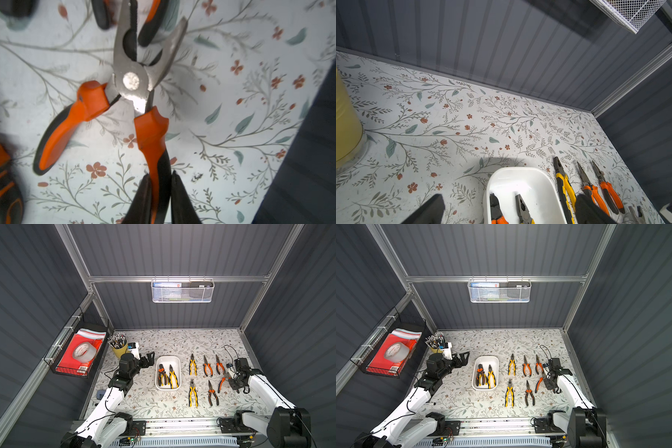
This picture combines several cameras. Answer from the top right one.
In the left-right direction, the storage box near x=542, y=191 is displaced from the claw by 8.2 centimetres to the right.
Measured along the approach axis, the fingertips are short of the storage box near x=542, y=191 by 16.7 centimetres.
